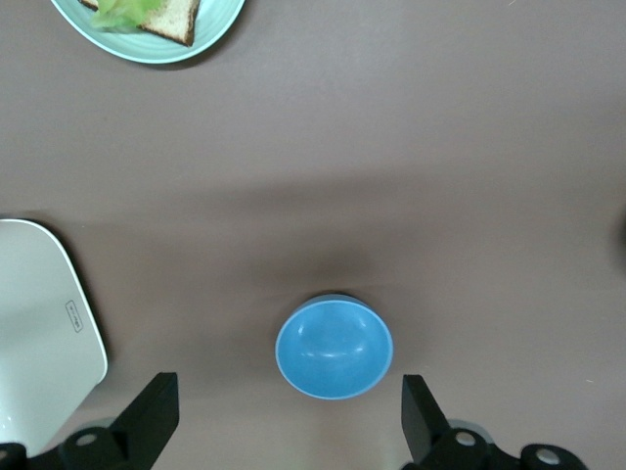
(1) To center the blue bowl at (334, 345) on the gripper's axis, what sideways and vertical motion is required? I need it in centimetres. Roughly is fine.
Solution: Right: 3 cm, down: 10 cm.
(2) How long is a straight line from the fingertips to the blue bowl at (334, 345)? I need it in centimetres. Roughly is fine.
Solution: 32 cm.
